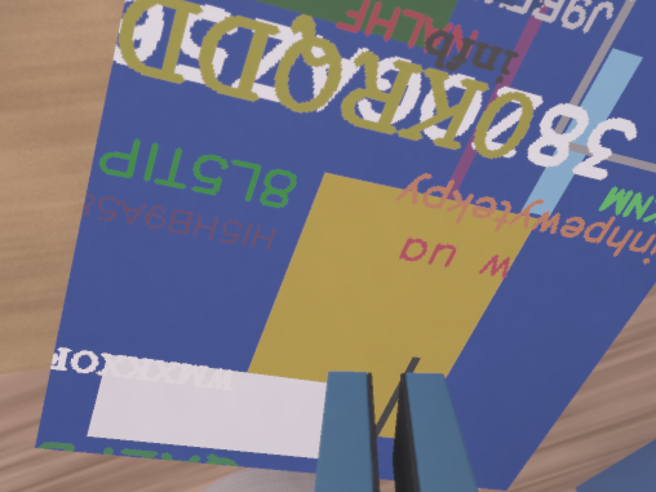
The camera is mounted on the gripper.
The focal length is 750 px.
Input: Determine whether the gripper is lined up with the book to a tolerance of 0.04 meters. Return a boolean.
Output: True
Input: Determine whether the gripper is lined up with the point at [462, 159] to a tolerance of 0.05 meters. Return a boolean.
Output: True
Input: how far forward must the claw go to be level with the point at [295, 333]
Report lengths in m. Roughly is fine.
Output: 0.05 meters
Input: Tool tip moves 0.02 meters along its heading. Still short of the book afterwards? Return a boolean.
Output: True
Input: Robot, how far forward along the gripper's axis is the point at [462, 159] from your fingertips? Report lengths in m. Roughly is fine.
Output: 0.05 meters
